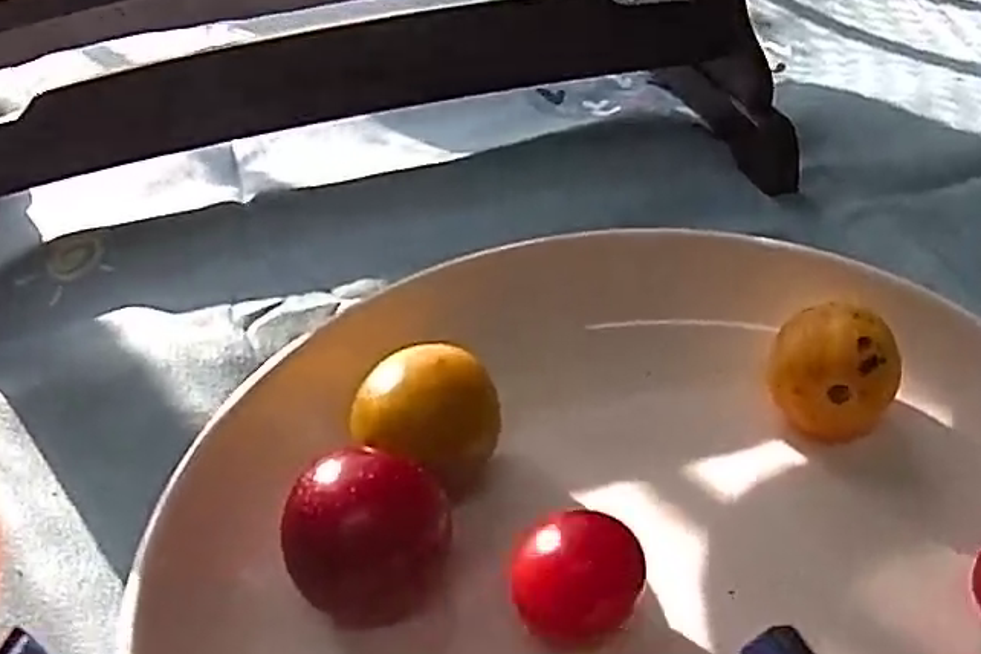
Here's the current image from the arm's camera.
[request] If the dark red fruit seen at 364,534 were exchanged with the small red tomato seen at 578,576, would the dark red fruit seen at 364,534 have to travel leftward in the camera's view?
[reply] no
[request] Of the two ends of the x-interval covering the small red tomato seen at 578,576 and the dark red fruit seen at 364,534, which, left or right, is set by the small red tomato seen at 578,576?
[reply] right
